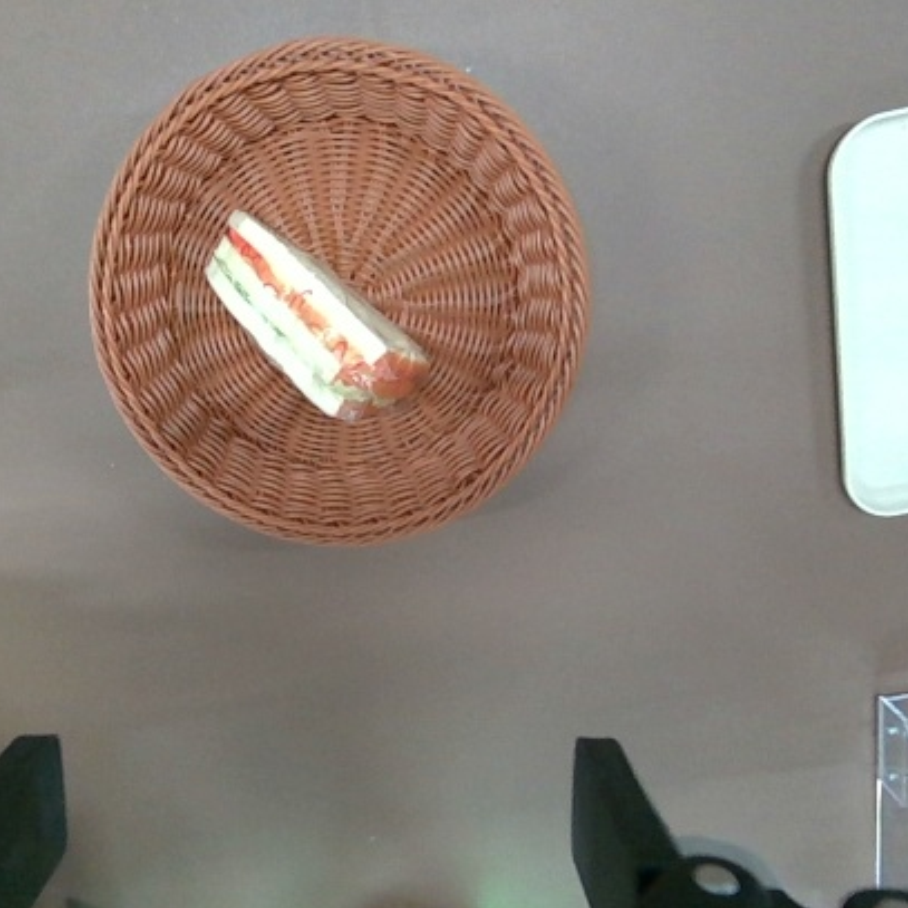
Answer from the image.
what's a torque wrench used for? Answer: it's used to tighten a bolt or nut to a specific torque.
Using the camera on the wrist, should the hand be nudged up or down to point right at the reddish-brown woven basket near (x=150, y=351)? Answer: That's a move up.
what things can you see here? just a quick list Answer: woven basket, sandwich, white tray, clear plastic object, dark gripper fingers
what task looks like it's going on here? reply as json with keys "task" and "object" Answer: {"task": "moving a sandwich into or out of a basket", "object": "sandwich"}
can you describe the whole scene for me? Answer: a round reddish-brown woven basket sits on a plain greyish-brown surface with a wrapped-looking sandwich inside it. part of a white tray shows at the right edge, with a clear plastic object below it. dark gripper fingers poke in from the bottom of the view.
